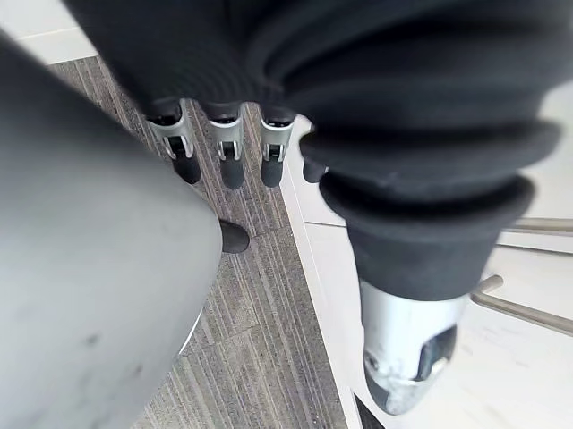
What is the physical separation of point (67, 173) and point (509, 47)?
94 mm

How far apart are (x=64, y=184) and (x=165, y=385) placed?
67.9cm

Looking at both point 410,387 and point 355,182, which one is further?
point 410,387

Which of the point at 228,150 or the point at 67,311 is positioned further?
the point at 228,150

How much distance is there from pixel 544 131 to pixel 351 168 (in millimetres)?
48

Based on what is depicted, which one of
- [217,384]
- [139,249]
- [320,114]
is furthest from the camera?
[217,384]

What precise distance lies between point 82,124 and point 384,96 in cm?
7.7

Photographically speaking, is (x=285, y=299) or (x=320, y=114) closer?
(x=320, y=114)

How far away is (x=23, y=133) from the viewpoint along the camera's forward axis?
60mm

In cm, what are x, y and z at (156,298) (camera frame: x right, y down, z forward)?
(-4.7, 2.6, 9.1)

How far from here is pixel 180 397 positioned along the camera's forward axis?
0.603 m

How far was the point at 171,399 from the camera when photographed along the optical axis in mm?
598

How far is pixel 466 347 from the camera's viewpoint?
0.239m

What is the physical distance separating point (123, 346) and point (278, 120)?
0.364 feet

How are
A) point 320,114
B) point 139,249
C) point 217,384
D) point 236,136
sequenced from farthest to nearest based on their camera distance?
point 217,384
point 236,136
point 139,249
point 320,114

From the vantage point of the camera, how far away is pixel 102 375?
0.077 metres

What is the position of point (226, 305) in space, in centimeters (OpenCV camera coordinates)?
(-15.4, 19.0, 62.0)

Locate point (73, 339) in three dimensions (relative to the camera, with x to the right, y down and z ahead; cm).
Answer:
(-5.5, 2.9, 6.8)

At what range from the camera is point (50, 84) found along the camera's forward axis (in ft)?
0.224

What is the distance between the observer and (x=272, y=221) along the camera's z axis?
63.6 centimetres

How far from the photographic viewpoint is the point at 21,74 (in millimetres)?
62

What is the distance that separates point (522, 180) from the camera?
0.215 ft

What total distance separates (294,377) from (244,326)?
0.191 metres
